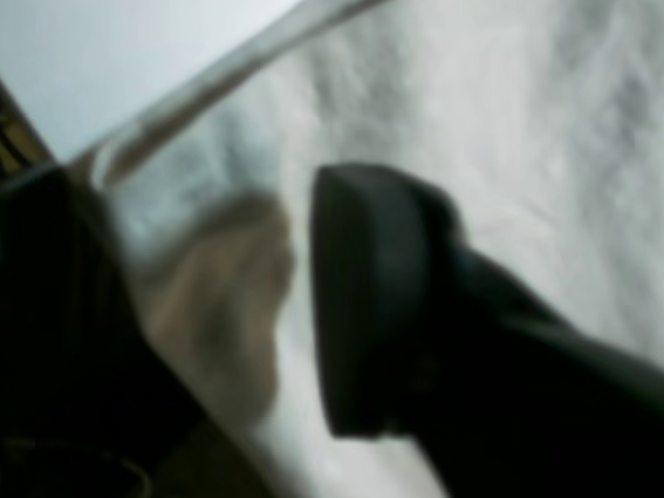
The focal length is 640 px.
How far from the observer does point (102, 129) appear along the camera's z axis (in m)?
0.118

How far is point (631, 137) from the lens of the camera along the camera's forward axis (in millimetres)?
194

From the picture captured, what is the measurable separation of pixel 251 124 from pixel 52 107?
4.1cm

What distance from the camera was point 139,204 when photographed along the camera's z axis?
4.63 inches

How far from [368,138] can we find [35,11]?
0.255ft

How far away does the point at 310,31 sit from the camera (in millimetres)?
143

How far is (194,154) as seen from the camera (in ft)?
0.411

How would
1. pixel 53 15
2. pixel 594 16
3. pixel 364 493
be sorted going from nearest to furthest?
pixel 53 15 < pixel 364 493 < pixel 594 16

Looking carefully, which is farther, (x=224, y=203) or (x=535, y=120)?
(x=535, y=120)

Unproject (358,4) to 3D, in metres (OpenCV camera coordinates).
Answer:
(0.005, -0.056, 0.150)

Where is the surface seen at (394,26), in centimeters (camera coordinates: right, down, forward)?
(1.4, -5.2, 15.6)

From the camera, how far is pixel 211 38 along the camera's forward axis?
0.130 meters

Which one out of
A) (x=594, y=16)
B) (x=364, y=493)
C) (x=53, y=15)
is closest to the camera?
(x=53, y=15)

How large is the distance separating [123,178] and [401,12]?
0.080 meters

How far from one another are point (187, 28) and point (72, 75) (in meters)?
0.026

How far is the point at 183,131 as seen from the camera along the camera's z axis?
126 millimetres

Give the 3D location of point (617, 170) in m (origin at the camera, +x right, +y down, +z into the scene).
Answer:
(0.075, -0.021, 0.192)

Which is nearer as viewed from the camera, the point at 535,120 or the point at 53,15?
the point at 53,15

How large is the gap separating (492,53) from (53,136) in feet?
0.374

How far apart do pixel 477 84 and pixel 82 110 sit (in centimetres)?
10.0

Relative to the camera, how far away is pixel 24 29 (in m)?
0.109

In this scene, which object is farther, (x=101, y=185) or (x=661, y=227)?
(x=661, y=227)

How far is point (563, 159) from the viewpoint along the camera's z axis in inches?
7.18
